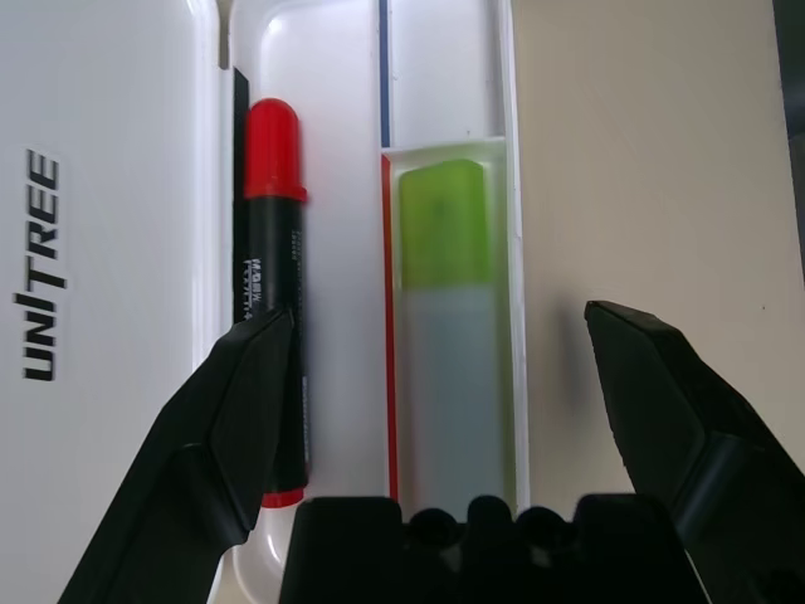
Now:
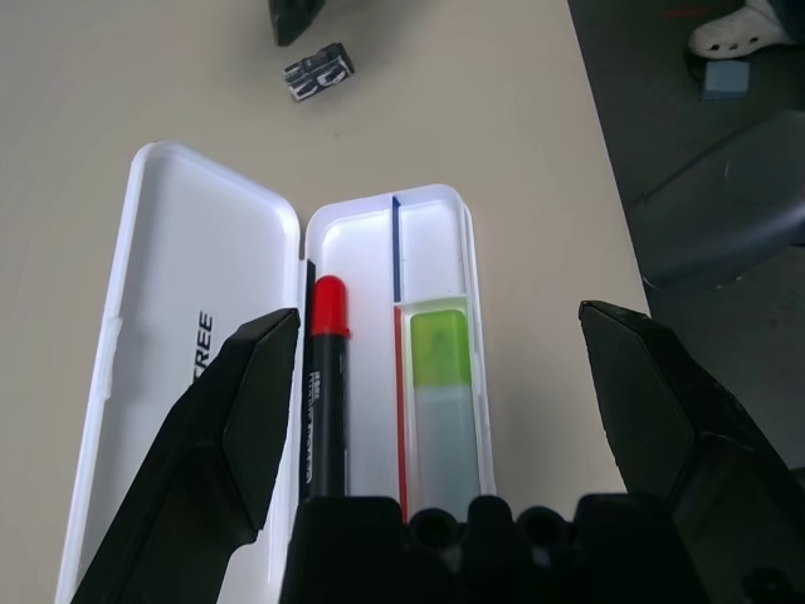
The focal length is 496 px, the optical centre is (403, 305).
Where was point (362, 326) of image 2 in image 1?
[328, 183]
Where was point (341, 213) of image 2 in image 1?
out of view
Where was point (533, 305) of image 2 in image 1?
[603, 163]
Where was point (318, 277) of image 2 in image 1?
[254, 101]
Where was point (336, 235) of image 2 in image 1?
[282, 30]
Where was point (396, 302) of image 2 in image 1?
[384, 148]
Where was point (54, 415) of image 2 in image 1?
out of view
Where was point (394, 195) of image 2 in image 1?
out of view
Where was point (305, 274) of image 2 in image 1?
[230, 95]
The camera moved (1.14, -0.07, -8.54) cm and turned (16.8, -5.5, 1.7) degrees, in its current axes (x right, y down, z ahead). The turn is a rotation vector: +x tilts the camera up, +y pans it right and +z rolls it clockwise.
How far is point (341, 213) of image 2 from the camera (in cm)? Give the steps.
In image 1: out of view, so can't triangulate
Estimated depth ≈ 26.7 cm
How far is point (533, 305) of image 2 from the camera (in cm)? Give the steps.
In image 1: (603, 163)
Lens distortion: small
With the camera's turn undone = (603, 163) rotated by (-16.8, 5.5, -1.7) degrees = (649, 303)
Disparity in x = 649 - 533 = 116 px
Pixels from centre = 649 - 403 = 246 px
Depth = (focal length * move right - pixels from centre * move ahead) / disparity = (496 * 1.14 - 246 * (-8.54)) / 116 = (565.44 - (-2100.84)) / 116 = 2666.28 / 116 = 23.0 cm
